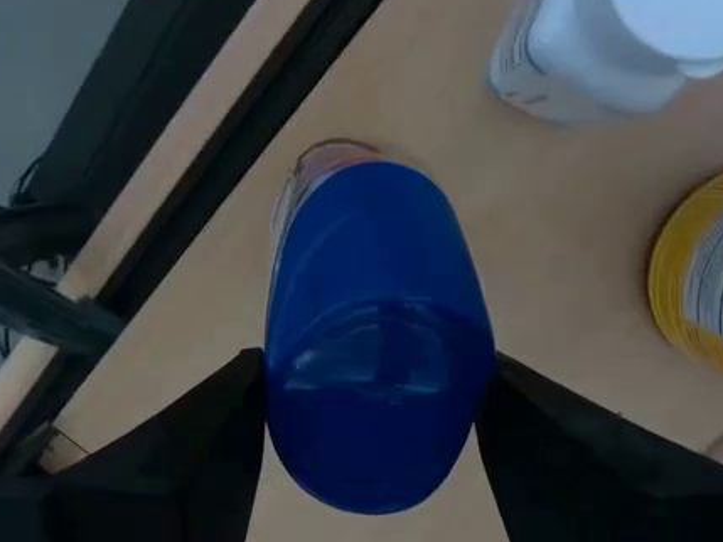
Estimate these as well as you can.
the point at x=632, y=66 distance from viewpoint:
4.6 in
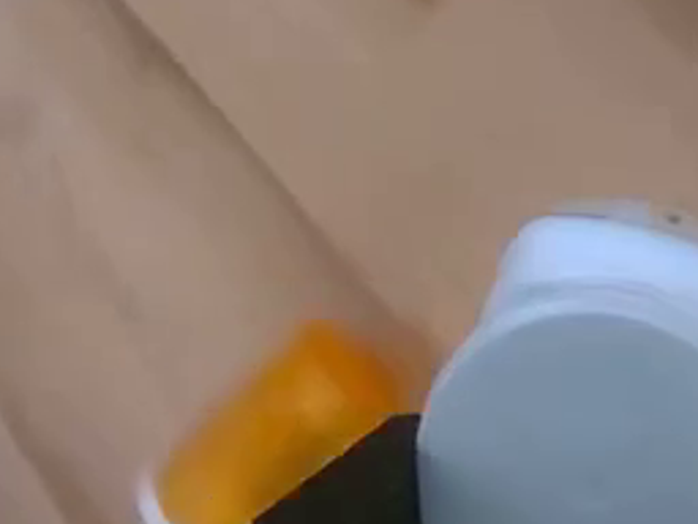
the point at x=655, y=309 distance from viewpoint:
3.5 in
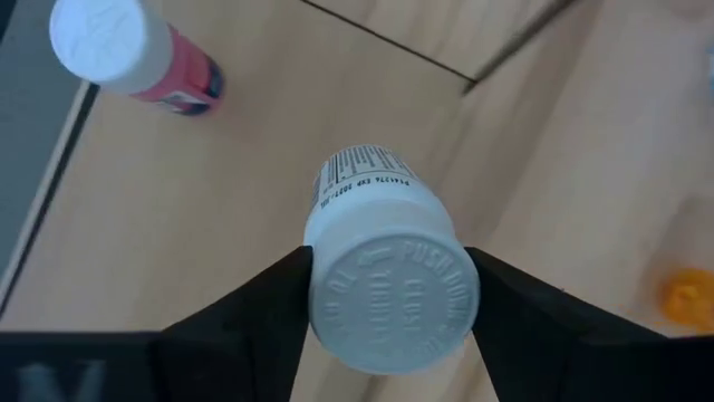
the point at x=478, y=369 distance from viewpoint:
10.4 in
